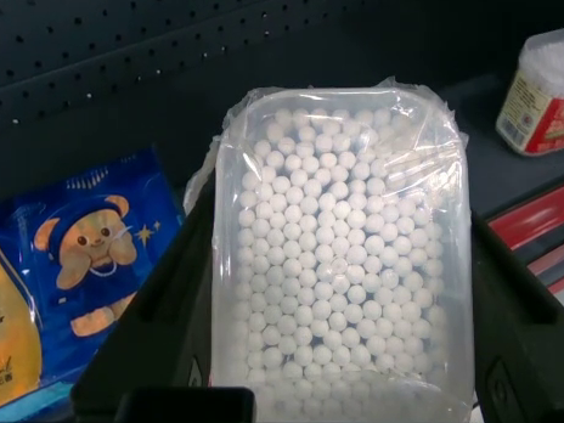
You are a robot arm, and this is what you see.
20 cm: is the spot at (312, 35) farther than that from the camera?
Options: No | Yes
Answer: Yes
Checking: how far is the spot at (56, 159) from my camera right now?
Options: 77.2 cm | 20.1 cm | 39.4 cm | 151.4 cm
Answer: 39.4 cm
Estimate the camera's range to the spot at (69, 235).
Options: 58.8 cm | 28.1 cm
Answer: 28.1 cm
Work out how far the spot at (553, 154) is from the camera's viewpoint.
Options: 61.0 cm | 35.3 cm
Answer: 35.3 cm
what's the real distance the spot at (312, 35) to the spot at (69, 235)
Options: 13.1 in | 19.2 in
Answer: 13.1 in
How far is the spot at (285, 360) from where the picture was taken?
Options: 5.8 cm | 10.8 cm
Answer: 10.8 cm
